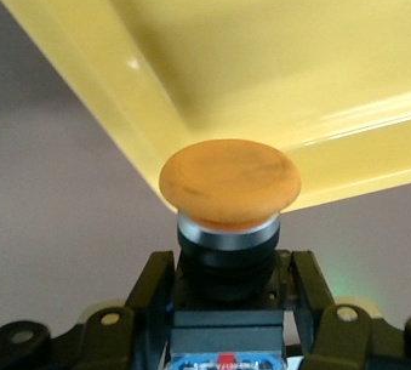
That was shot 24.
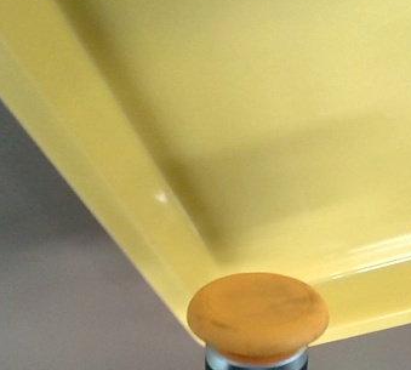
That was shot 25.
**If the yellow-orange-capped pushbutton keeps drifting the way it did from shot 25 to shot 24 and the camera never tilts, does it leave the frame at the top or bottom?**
top

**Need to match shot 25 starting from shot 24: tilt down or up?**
up

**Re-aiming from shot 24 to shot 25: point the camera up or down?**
up

